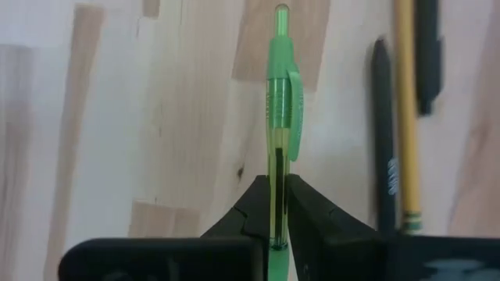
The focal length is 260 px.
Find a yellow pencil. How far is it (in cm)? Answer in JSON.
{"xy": [405, 58], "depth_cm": 13.5}
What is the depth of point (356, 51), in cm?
13.7
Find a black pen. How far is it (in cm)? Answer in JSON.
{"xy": [386, 162], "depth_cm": 13.5}
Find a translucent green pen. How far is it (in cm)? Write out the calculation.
Position in the image: (285, 96)
Edges: (266, 126), (301, 126)
Apparent size = 301 − 266 = 35 px
Physical size ≈ 1.3 cm
Depth = focal length × physical size / apparent size = 260 × 1.3 / 35 = 9.7 cm
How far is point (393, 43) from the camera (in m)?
0.138
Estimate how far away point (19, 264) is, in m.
0.141
